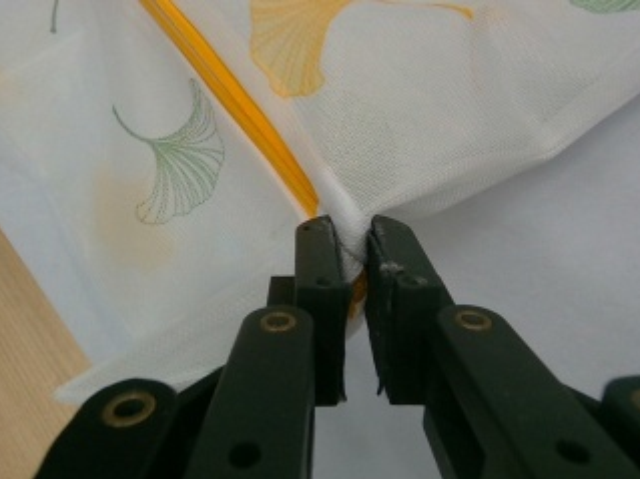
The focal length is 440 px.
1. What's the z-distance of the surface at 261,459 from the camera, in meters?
0.047 m
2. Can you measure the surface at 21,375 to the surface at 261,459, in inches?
7.8 in
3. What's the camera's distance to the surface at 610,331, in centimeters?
13.1 cm
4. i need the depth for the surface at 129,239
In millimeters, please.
179 mm
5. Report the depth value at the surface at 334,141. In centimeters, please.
13.0 cm
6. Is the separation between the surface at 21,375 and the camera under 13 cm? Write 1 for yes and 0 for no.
0
